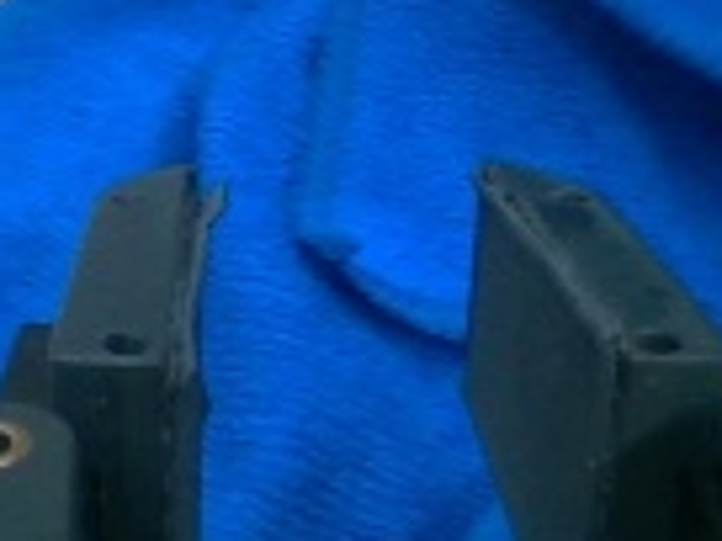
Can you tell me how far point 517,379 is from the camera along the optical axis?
0.091 m

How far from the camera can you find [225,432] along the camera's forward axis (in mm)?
156

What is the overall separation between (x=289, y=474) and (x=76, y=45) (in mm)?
88

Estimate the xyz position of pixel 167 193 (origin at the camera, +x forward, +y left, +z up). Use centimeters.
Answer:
(9.4, 1.6, 0.6)

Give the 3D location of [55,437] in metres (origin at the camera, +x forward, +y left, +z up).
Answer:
(0.069, 0.019, -0.010)

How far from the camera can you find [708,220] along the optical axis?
0.186m

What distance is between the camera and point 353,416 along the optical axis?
0.159 metres

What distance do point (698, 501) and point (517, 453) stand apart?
0.056 ft

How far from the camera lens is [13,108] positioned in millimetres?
186

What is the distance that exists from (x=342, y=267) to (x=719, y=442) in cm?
9.7

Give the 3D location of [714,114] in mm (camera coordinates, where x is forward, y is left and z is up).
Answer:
(190, -55, 25)

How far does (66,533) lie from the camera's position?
2.40 inches

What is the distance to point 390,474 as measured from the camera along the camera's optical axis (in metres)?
0.157

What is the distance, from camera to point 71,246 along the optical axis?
0.565 ft

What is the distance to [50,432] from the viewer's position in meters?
0.069
